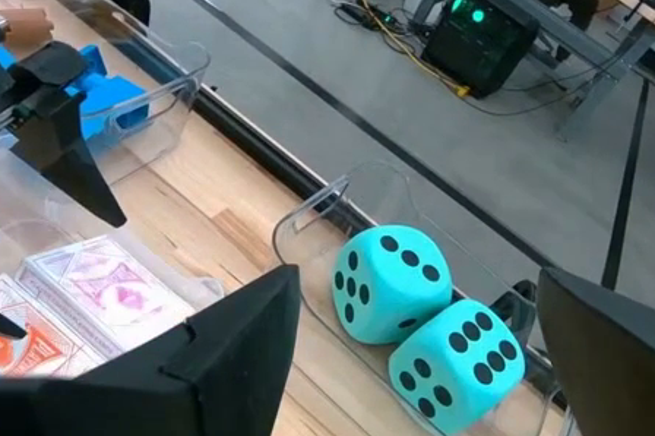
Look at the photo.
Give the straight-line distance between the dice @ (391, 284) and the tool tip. 0.277 m.
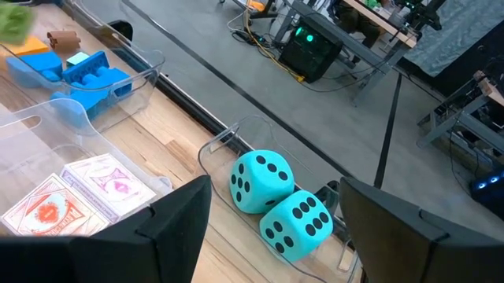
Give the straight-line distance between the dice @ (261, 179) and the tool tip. 0.278 m.
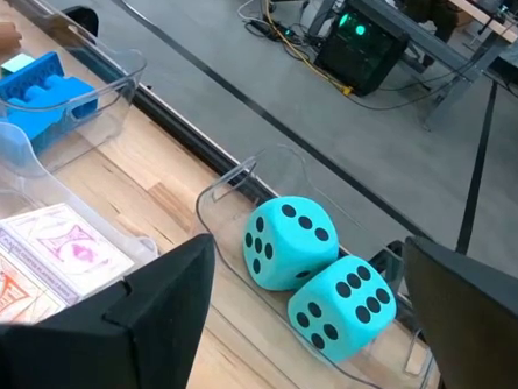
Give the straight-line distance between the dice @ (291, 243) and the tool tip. 0.276 m.
